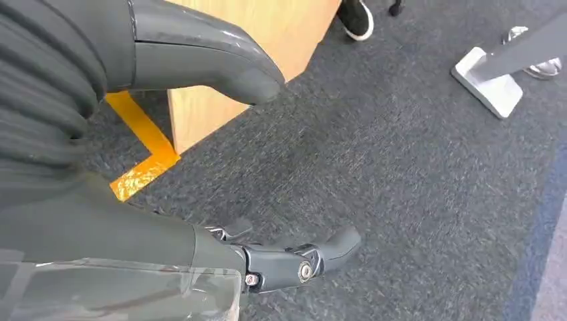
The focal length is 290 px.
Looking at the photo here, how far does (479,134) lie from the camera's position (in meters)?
1.157

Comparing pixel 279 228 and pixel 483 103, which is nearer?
pixel 279 228

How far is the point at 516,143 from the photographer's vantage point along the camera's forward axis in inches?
47.36

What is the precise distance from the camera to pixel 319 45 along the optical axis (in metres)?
1.080

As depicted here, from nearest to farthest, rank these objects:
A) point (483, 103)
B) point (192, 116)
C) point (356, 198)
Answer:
point (192, 116) < point (356, 198) < point (483, 103)

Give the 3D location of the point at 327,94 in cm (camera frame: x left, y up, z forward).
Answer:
(-15.1, 23.7, 100.9)

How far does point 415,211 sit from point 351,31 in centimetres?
67.8

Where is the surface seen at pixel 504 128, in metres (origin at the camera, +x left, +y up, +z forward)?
(-0.938, 0.147, 1.218)

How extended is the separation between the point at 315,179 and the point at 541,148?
108.3 cm

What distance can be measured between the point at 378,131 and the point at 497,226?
538 millimetres

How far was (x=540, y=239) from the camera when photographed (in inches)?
41.49

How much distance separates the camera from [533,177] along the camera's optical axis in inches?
45.63

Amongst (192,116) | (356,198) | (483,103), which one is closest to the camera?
(192,116)

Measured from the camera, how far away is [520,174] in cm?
114.5

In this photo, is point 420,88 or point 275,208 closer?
point 275,208

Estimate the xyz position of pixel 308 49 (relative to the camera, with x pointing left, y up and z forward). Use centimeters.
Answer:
(-7.6, 34.7, 88.8)

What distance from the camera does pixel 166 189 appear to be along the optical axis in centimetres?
75.0

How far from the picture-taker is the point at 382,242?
0.859 metres

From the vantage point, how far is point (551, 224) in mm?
1097

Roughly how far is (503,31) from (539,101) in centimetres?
42.8

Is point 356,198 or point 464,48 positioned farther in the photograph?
point 464,48

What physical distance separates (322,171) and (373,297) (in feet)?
1.239

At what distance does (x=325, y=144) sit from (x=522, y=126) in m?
0.975
